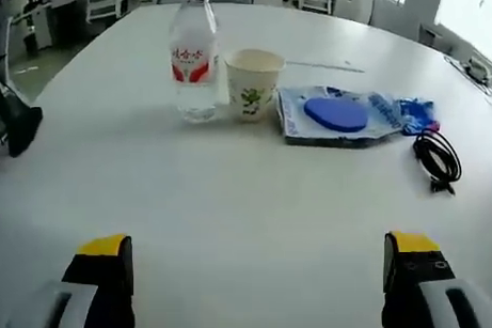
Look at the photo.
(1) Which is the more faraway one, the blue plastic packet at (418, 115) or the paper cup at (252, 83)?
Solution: The blue plastic packet
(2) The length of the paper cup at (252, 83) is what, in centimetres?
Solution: Around 9.6 cm
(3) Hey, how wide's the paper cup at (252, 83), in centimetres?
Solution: Around 5.9 cm
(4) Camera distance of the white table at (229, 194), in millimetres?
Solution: Around 221 mm
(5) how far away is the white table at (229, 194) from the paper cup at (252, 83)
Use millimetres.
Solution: Around 126 mm
